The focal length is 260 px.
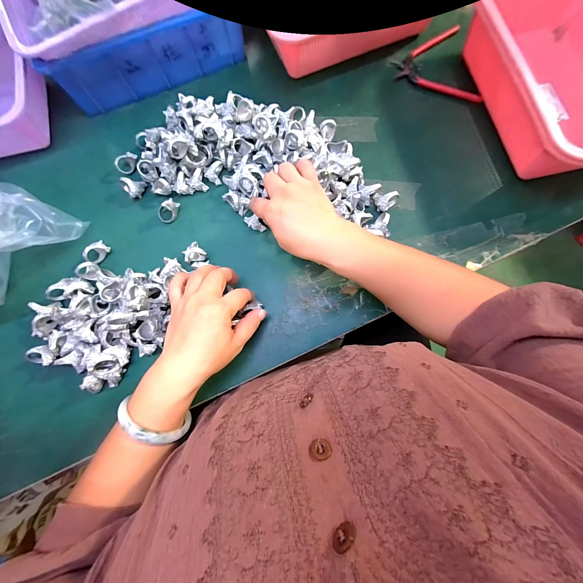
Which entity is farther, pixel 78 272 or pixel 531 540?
pixel 78 272

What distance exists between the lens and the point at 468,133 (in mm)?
381

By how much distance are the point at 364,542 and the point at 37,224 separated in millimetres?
443

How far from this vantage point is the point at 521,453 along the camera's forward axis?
13.1cm

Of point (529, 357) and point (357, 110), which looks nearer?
point (529, 357)

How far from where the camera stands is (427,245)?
35.5cm

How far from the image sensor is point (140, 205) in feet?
1.247

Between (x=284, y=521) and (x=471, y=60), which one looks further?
(x=471, y=60)

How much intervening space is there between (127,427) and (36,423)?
0.198 m

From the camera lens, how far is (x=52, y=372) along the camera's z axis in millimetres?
331

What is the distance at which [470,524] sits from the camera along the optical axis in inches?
4.54

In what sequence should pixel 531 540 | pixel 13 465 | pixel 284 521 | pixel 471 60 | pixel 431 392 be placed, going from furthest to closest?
pixel 471 60 > pixel 13 465 > pixel 431 392 > pixel 284 521 > pixel 531 540

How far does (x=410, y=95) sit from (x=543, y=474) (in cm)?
48.2

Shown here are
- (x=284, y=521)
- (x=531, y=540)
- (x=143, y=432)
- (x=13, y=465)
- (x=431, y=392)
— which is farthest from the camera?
(x=13, y=465)

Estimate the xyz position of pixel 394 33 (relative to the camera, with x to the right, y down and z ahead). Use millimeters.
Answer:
(163, -410, 410)

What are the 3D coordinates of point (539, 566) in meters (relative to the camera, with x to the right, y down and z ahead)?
(0.099, 0.109, 0.103)

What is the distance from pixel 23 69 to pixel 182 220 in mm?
279

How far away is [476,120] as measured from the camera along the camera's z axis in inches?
15.17

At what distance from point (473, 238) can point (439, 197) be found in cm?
7.3

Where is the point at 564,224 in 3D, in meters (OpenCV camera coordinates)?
(0.369, -0.091, 0.349)

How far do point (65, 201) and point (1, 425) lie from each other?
0.306 meters

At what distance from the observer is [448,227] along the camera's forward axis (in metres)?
0.359

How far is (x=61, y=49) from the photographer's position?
32.3cm
